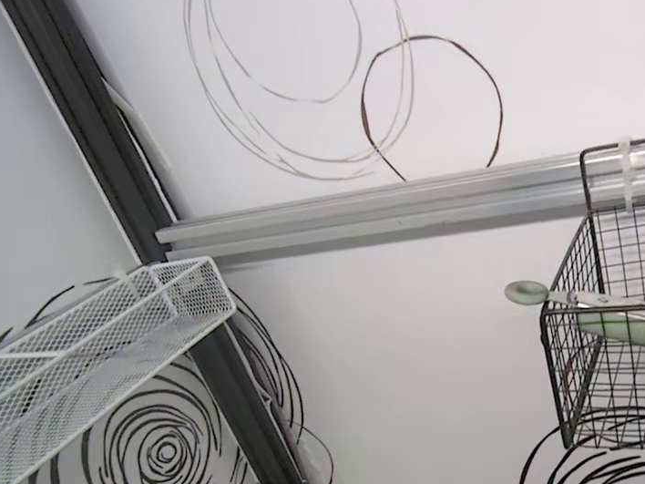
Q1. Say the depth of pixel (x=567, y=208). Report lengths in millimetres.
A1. roughly 448 millimetres

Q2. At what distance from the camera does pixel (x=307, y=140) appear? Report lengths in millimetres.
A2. roughly 580 millimetres

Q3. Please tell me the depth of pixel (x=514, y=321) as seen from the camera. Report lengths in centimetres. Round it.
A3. roughly 54 centimetres

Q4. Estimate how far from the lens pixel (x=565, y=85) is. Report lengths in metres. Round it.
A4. roughly 0.43 metres

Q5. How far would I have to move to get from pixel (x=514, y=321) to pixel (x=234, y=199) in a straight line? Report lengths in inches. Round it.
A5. roughly 11 inches

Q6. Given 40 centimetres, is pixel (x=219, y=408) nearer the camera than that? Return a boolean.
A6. false

